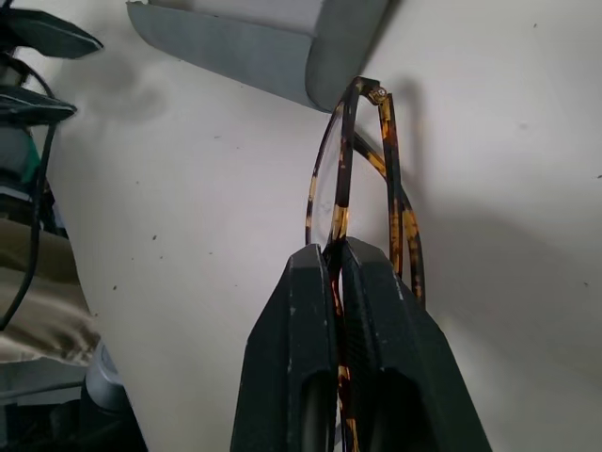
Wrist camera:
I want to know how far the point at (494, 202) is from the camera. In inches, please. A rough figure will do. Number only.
4
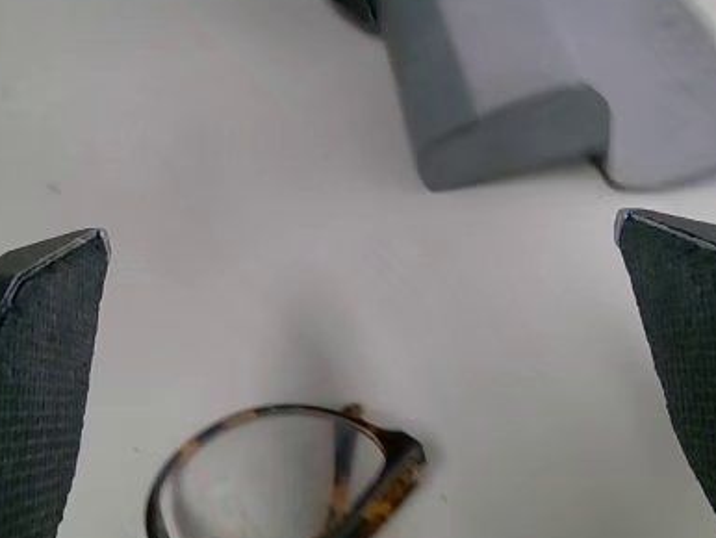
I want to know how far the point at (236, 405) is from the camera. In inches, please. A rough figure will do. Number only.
7
